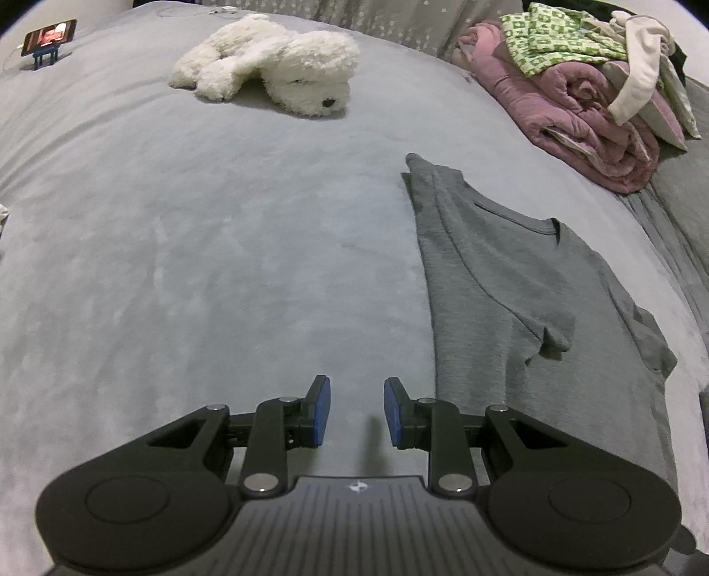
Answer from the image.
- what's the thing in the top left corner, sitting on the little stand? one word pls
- Phone
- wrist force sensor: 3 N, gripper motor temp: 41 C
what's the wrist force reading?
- The wrist force sensor reads 3 N.
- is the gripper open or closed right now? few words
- Open, nothing between the fingers
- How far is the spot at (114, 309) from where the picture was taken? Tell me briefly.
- Close to 0.167 m.
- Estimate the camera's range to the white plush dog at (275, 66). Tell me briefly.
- 0.320 m or so.
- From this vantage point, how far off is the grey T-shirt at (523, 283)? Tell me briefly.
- Roughly 0.307 m.
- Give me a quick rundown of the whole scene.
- The gripper is over a bed with a light grey sheet, and a grey shirt is laid out on the right. A fluffy white stuffed animal lies near the far edge, with a phone on a small stand to its left. A pink quilt with some other fabrics on top is bundled in the far right corner.
